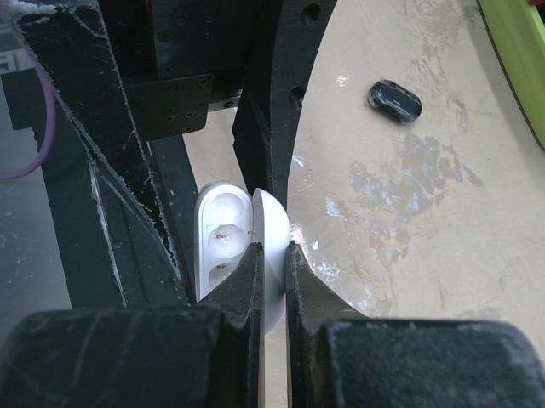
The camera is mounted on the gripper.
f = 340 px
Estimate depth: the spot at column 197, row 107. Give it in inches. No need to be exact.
6 in
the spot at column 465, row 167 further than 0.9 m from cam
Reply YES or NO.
NO
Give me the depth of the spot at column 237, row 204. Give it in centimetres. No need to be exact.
15 cm
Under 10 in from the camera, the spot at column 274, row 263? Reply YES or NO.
YES
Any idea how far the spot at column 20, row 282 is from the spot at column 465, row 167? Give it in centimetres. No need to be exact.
51 cm
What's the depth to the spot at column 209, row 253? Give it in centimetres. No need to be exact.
15 cm
